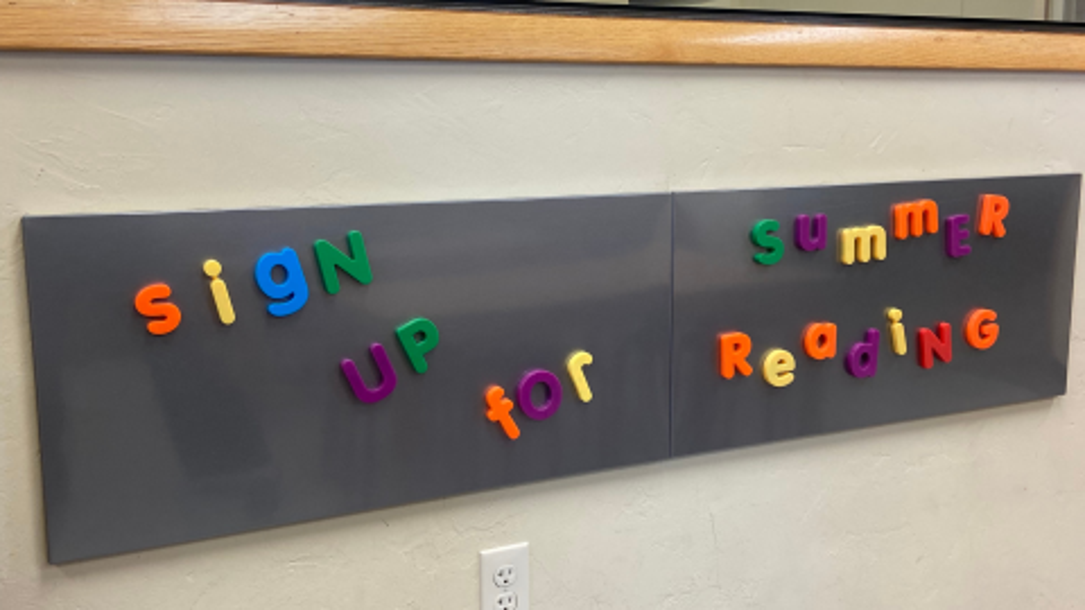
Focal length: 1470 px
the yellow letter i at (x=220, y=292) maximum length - 0.09 metres
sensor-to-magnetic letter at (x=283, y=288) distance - 1.92 metres
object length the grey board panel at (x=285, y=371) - 0.84 metres
